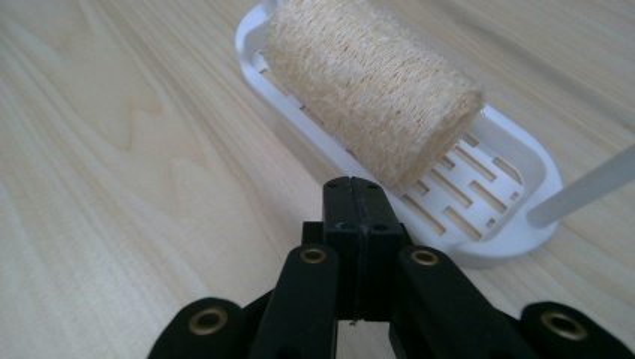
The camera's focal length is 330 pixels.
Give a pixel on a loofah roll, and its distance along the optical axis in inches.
(370, 90), 4.3 inches
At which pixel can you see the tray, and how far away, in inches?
(505, 147), 5.6 inches
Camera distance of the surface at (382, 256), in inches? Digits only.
2.9
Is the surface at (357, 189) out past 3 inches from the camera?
Yes
